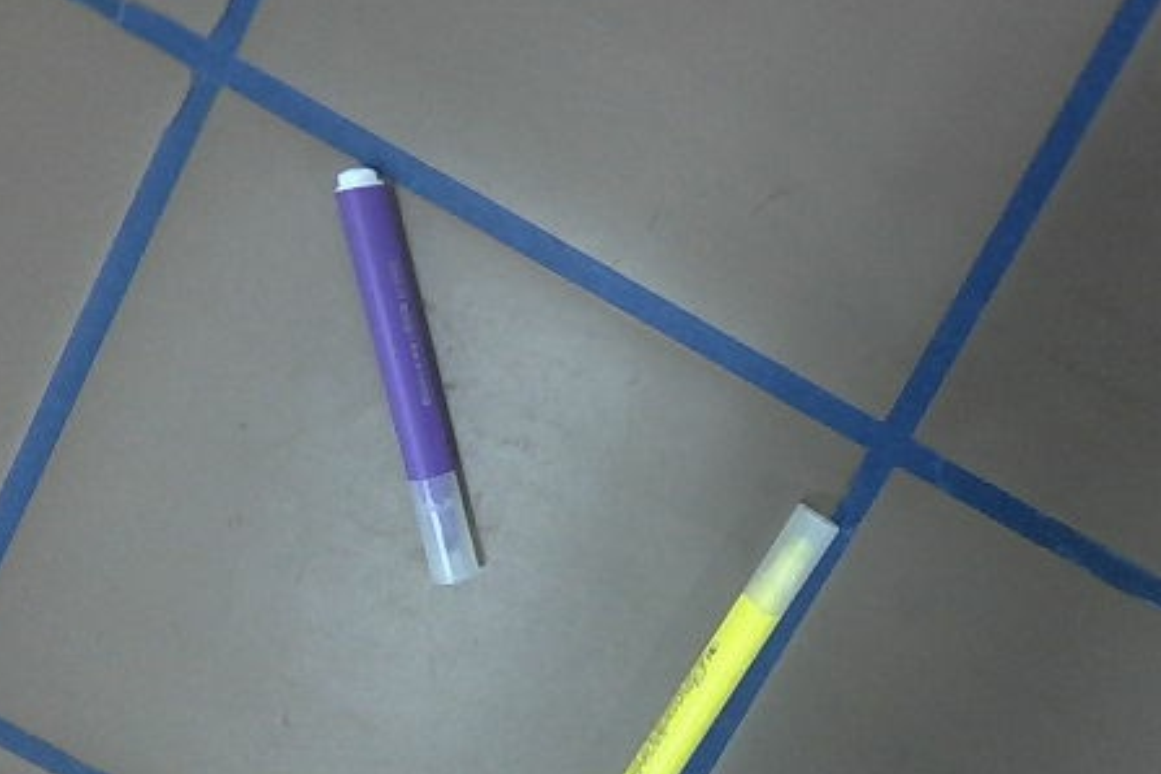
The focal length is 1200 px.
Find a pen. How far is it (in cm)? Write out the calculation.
Pixel: (370, 211)
Edges: (358, 170), (462, 580)
Apparent size = √((462 - 358)² + (580 - 170)²) = 423 px
Actual size ≈ 13.3 cm
Depth = focal length · actual size / apparent size = 1200 · 13.3 / 423 = 37.7 cm
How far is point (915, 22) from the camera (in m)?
0.366
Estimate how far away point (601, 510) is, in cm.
39.7
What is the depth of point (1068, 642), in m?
0.402
